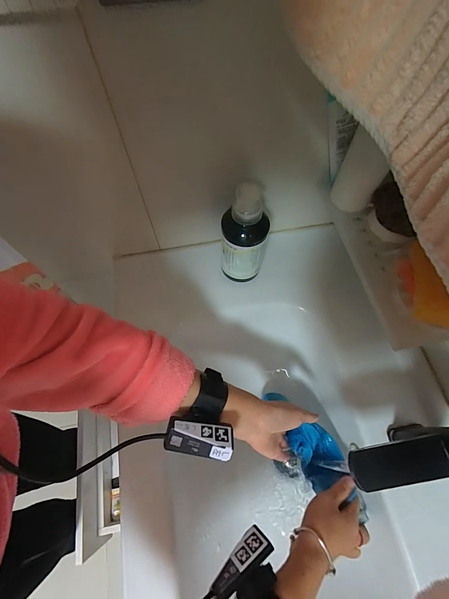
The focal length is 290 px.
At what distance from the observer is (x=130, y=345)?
289 mm

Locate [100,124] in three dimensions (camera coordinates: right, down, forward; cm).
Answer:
(-13.2, -18.5, 30.5)

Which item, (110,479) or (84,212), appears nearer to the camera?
(84,212)

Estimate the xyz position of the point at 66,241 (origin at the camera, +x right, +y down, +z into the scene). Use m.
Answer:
(-0.255, -0.094, 0.463)

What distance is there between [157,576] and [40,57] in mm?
555

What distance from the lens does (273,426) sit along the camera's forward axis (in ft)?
1.175

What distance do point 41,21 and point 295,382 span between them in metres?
0.581

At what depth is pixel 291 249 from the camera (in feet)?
1.776

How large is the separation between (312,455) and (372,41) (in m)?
0.477

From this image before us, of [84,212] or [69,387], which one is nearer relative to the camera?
[69,387]

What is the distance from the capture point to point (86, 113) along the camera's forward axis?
0.968ft

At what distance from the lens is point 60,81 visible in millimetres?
266

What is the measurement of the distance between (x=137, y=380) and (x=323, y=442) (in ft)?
1.060

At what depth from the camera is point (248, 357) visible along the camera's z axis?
0.541 metres

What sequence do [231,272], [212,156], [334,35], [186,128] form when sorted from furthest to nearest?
[231,272]
[212,156]
[186,128]
[334,35]

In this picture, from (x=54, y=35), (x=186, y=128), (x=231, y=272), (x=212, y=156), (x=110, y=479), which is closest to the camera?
(x=54, y=35)

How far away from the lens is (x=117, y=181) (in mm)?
371

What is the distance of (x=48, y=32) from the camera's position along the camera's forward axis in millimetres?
228

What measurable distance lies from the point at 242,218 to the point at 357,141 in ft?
0.586

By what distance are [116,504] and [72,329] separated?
69.0 cm

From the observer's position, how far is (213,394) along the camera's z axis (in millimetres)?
335

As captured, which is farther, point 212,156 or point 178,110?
point 212,156

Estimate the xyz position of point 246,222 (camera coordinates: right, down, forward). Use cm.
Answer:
(3.1, -10.7, 39.8)
